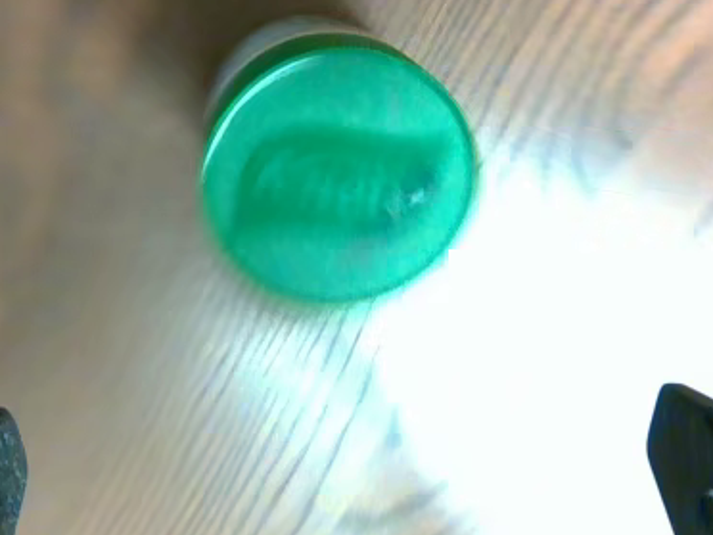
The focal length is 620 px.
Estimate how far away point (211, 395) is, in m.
0.27
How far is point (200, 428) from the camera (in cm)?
27.2
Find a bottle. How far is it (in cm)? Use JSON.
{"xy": [336, 169], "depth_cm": 14.8}
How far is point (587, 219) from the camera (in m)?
0.25
